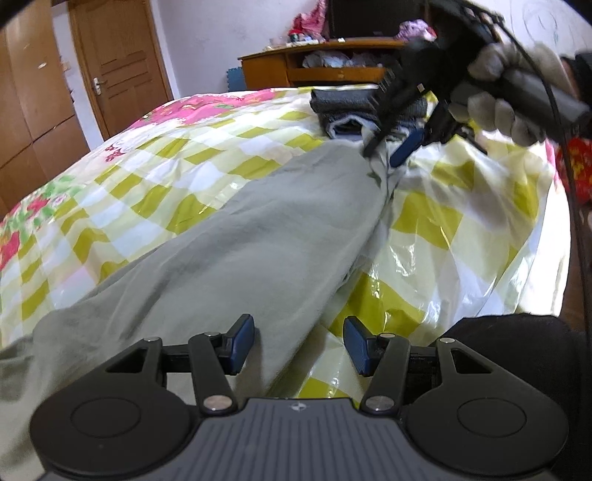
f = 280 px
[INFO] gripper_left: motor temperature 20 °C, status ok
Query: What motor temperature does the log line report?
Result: 20 °C
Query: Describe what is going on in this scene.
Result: A gripper is holding one end of a long piece of grey-green cloth that is spread over a bed with a shiny checked cover. Another gripper with dark blue fingertips is in the foreground, close to the cloth. A wooden door and a low wooden cabinet stand in the background.
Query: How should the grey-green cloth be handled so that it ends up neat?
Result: Hold it by the edges and smooth it flat.
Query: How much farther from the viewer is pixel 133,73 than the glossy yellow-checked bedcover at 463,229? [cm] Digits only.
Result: 181.3
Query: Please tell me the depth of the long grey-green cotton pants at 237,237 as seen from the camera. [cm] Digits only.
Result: 21.0
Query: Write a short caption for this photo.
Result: Two grippers work with a grey-green garment on a checked bedcover.
